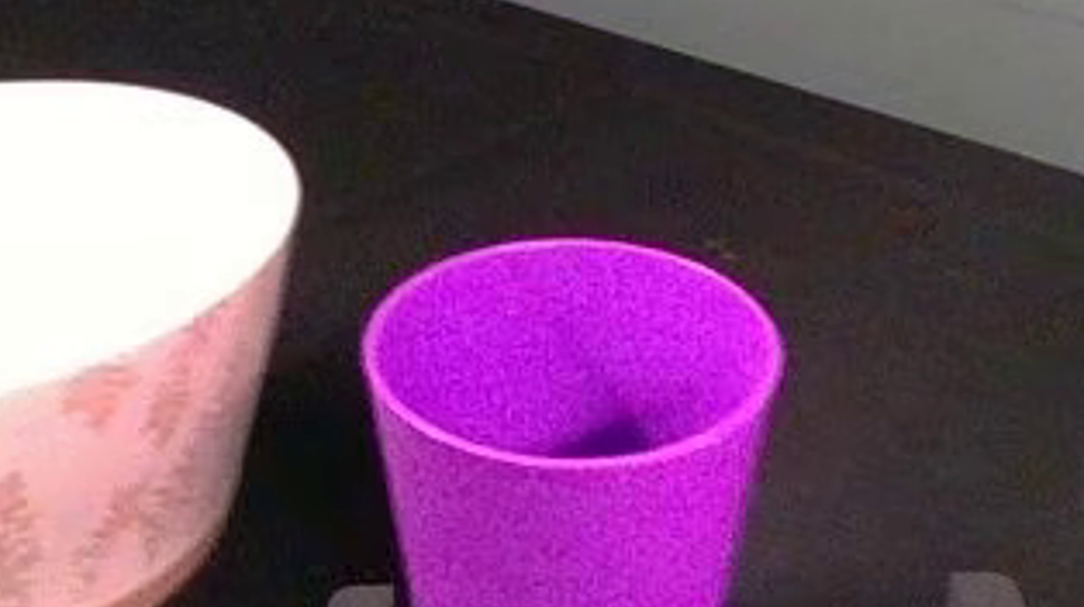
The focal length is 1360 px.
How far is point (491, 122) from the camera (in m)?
0.494
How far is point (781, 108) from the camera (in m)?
0.497
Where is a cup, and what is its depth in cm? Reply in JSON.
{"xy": [567, 384], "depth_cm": 24.9}
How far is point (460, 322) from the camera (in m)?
0.235
